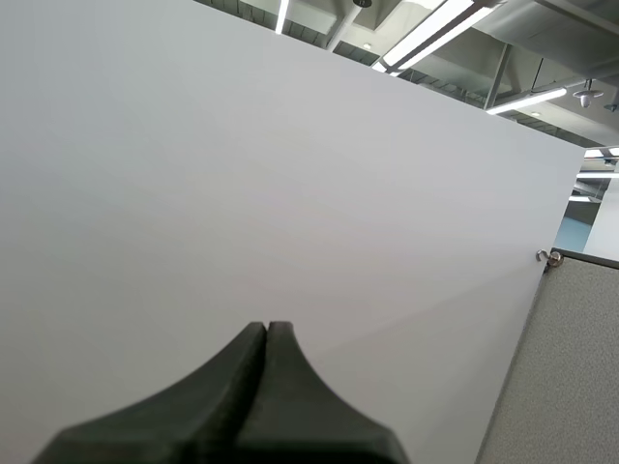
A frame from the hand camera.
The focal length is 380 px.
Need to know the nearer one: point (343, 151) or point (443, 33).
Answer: That would be point (343, 151).
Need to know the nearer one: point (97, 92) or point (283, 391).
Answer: That would be point (283, 391).
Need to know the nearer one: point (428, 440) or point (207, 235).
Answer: That would be point (207, 235).
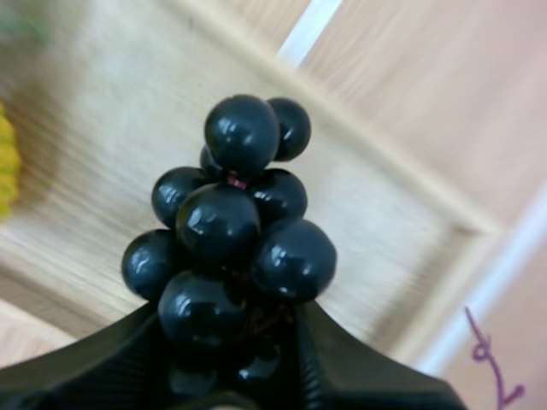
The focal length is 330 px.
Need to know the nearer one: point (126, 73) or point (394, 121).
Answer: That would be point (126, 73).
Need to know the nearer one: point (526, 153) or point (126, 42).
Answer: That would be point (126, 42).
